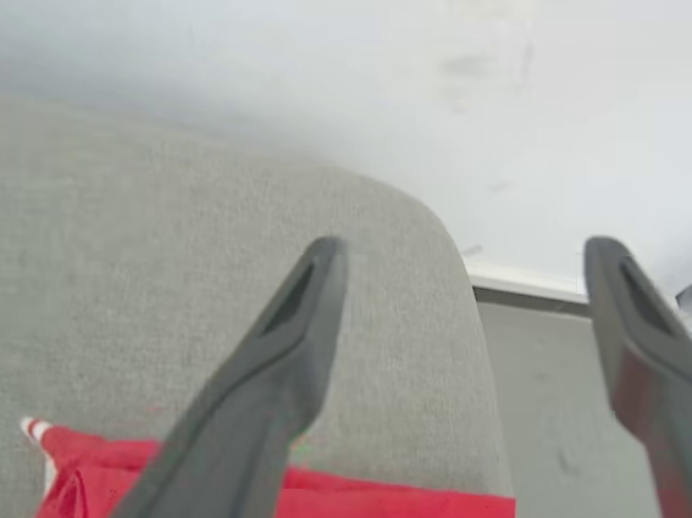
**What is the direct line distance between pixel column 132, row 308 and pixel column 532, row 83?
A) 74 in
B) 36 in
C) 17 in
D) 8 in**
C)

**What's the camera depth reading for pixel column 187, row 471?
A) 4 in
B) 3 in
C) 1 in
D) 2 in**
B)

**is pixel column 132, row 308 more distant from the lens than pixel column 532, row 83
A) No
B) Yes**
A)

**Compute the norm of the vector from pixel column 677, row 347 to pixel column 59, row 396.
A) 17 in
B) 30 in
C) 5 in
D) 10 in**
D)

